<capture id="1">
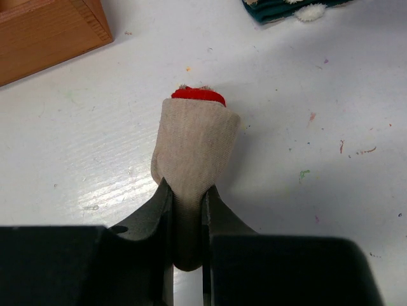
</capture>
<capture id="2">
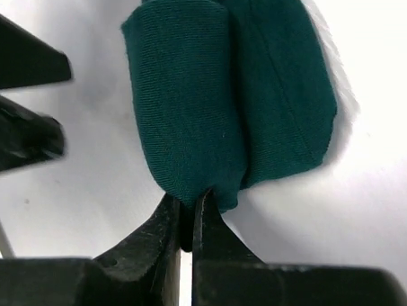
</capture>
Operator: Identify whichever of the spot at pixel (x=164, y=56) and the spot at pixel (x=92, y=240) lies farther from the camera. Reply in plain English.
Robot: The spot at pixel (x=92, y=240), I'd say.
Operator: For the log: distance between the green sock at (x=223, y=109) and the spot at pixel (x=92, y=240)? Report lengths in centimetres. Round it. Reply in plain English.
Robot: I'd say 13 centimeters.
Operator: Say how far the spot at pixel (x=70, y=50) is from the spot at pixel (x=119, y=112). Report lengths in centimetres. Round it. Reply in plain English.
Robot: It comes to 5 centimeters.
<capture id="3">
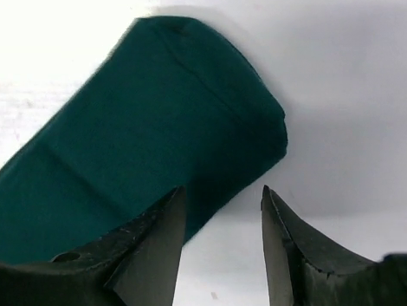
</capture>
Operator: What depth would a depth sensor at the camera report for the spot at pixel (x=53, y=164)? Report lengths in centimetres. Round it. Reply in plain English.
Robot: 16 centimeters or so.
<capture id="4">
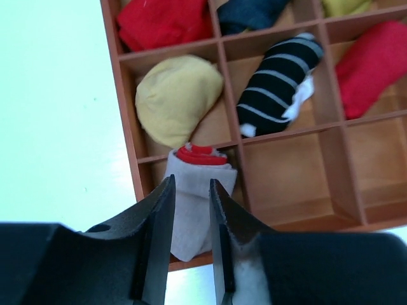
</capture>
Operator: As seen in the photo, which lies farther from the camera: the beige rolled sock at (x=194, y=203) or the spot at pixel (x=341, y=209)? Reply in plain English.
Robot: It's the spot at pixel (x=341, y=209).
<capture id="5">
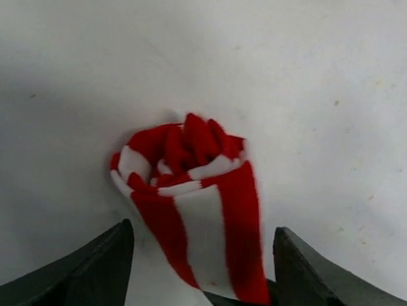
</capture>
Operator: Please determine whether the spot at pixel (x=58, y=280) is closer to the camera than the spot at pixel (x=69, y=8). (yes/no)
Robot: yes
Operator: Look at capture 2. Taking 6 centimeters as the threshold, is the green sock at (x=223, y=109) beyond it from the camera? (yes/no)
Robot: yes
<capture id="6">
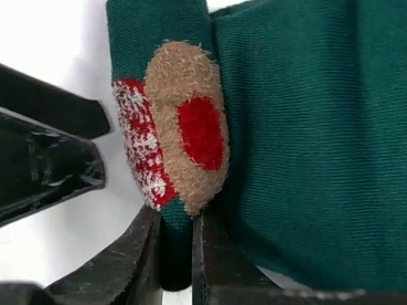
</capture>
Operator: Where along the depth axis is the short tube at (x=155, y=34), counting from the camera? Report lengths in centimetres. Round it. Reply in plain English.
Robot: I'd say 12 centimeters.
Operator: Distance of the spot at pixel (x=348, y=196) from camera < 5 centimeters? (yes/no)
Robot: no
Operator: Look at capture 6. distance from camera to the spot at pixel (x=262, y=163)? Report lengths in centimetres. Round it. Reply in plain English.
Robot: 13 centimeters or so.
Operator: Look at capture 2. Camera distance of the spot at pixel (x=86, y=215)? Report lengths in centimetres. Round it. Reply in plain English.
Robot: Estimated at 22 centimeters.
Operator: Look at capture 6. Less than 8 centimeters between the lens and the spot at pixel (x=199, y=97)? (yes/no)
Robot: no
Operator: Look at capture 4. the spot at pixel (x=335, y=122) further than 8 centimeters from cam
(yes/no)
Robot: yes
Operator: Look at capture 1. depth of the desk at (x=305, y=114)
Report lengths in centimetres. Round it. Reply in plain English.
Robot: About 17 centimeters from the camera.
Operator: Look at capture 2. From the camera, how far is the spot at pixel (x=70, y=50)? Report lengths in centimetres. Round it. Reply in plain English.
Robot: I'd say 21 centimeters.
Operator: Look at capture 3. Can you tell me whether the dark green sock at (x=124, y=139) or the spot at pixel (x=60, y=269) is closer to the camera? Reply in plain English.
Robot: The nearer one is the spot at pixel (x=60, y=269).
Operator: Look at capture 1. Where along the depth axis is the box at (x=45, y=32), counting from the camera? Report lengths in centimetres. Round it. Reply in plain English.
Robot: I'd say 16 centimeters.
